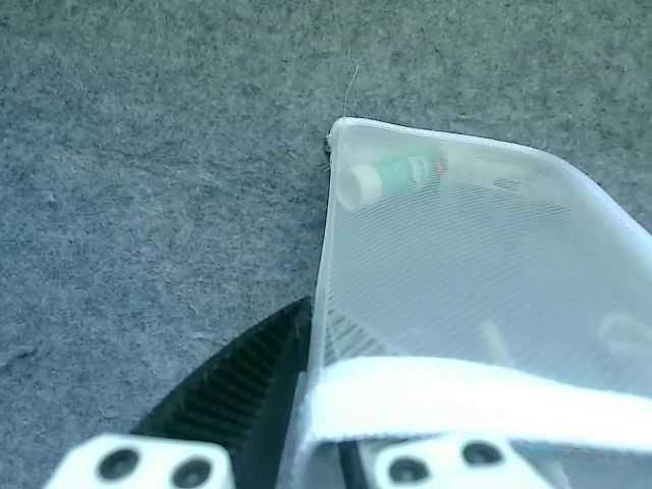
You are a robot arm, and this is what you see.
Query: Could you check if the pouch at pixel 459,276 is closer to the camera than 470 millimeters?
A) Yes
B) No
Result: A
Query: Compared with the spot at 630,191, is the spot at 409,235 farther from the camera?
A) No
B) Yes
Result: A
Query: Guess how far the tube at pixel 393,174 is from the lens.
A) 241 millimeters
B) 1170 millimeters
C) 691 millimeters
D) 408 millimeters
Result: A
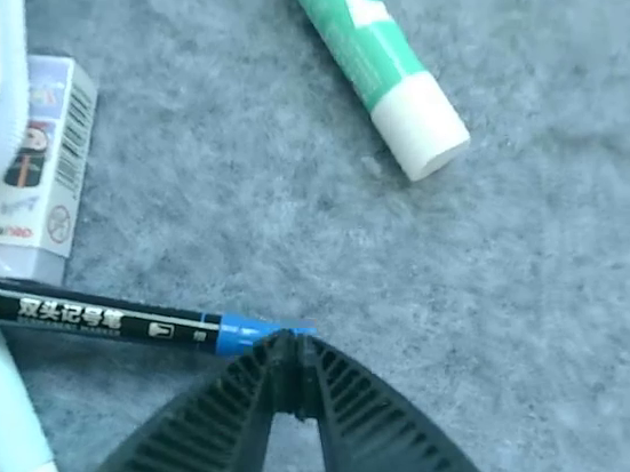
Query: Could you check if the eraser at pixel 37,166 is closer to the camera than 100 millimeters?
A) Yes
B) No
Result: B
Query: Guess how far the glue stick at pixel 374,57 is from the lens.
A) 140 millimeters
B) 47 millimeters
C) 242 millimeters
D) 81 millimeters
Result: A
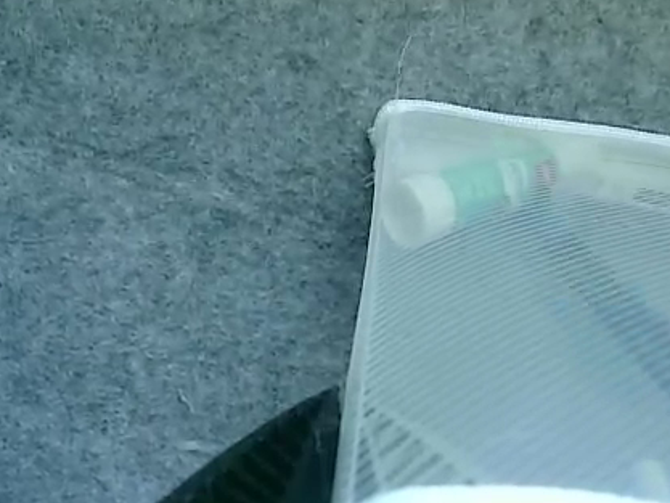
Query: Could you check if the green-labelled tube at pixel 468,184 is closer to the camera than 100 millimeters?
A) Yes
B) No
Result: B
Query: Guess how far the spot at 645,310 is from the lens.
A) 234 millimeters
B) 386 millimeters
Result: A
